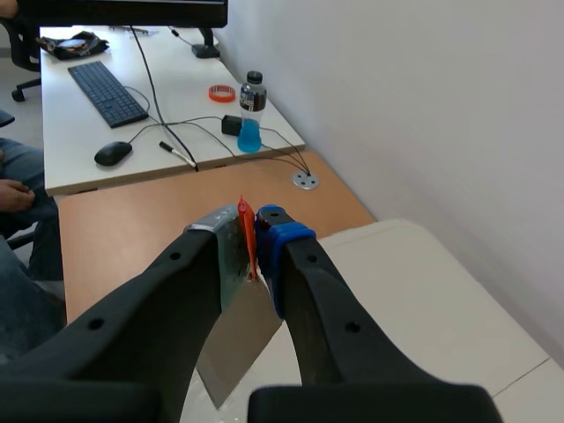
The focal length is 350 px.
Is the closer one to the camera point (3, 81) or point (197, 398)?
point (197, 398)

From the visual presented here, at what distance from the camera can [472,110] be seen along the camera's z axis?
581mm

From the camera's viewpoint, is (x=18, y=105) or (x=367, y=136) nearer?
(x=367, y=136)

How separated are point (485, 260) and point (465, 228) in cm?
6.6

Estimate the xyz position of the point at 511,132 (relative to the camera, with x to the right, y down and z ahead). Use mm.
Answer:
(351, -120, 534)

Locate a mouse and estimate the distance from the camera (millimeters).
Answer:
(113,152), 858 millimeters

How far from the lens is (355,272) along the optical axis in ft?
1.565

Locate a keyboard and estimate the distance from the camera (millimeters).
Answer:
[107, 92], 1056 millimeters

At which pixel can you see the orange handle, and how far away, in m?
(248, 227), 0.121 m

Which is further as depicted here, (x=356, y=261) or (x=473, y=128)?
(x=473, y=128)

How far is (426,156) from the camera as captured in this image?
69.1 cm

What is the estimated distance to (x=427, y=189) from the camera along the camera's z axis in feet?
2.313

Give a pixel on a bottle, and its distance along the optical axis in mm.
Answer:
[251,126], 948 mm

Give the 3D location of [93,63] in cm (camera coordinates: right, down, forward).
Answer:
(-67.0, -50.6, 117.8)

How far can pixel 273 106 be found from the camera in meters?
1.187

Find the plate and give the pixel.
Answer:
[231,345]

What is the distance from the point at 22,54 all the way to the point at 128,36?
3.516ft

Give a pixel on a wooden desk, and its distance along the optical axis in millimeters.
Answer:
(133,225), 752 millimeters

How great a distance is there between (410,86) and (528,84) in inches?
8.83

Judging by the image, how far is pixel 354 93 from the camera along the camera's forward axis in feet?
2.734

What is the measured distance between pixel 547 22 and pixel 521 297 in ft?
1.387

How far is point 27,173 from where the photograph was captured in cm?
100.6

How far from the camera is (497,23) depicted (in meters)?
0.515
